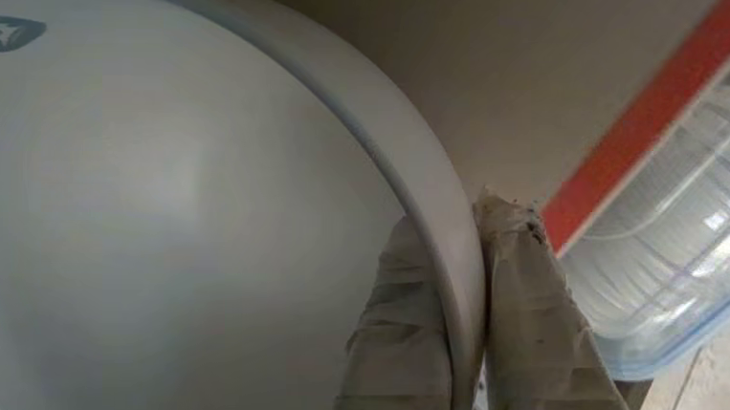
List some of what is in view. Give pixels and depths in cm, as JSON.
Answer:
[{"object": "dish", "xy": [130, 223], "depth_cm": 16.0}]

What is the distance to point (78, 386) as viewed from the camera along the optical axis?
155 mm

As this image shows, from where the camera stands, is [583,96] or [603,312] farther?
[603,312]

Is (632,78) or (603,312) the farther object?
(603,312)

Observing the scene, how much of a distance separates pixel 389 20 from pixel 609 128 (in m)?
0.06

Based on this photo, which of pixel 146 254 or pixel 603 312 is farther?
pixel 603 312

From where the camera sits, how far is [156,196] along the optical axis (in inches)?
6.32

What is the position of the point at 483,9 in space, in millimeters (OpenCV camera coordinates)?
(29, -46, 148)

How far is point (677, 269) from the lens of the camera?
0.32 meters

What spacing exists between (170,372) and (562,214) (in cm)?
10.8

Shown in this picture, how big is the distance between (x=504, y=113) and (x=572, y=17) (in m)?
0.03

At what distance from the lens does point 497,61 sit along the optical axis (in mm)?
148

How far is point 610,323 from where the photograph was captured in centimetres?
34.6

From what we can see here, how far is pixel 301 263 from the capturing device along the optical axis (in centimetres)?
16.6

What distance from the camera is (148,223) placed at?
16.2 centimetres

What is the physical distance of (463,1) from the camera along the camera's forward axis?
15.1 cm

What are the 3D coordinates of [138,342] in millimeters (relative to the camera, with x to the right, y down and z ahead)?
(-58, 36, 162)
